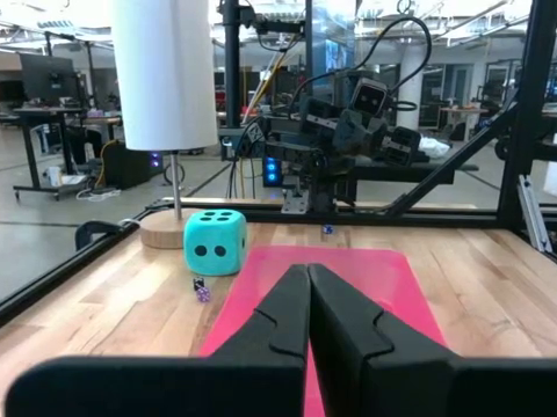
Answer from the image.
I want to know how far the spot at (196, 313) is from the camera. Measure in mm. 449 mm
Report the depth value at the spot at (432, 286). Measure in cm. 51 cm
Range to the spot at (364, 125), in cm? 59 cm
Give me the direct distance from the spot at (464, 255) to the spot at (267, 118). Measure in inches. 19 in
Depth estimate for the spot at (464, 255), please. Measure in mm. 610 mm
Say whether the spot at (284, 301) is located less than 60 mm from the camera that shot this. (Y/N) N
